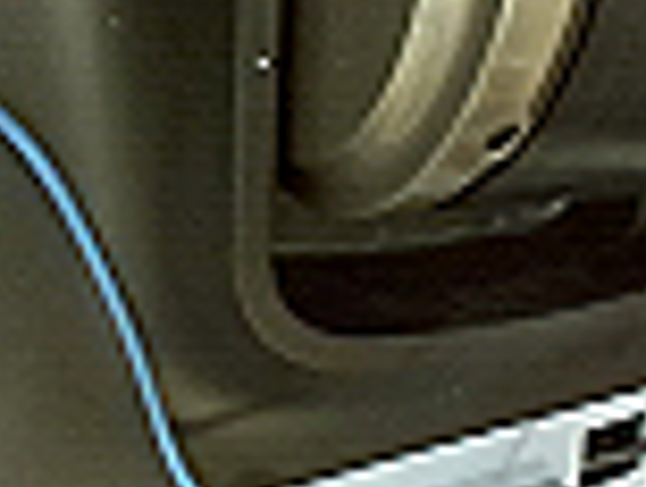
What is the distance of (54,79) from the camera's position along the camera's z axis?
0.18m

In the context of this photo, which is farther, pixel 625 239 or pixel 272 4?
pixel 625 239

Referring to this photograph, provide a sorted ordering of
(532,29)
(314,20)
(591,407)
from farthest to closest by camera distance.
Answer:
(591,407)
(314,20)
(532,29)

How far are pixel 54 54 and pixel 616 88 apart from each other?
127 mm

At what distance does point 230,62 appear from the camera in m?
0.18

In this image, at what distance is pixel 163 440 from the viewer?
19.8cm

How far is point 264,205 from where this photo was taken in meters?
0.19

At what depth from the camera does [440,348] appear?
227 mm

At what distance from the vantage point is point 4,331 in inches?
7.33

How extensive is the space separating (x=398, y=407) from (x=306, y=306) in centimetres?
5.6

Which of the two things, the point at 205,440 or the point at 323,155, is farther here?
the point at 205,440

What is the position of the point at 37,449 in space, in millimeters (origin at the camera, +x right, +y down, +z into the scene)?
(-76, 55, 195)

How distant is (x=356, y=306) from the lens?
23.5cm

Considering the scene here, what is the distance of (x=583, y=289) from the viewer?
271mm

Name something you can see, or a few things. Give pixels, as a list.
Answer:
- blue cable (113, 298)

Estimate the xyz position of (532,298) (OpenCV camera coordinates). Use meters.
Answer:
(0.073, 0.019, 0.262)

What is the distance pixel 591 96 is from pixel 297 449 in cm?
13.8
